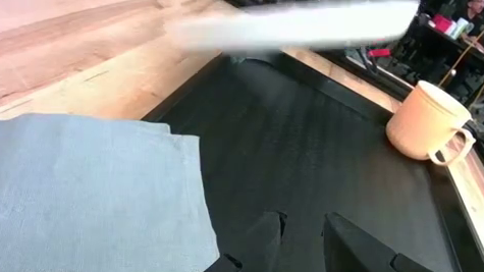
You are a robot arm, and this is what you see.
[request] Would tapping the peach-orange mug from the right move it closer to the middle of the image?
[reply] yes
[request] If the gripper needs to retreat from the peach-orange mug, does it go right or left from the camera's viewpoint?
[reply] left
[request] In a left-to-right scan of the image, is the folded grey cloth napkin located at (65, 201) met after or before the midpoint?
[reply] before
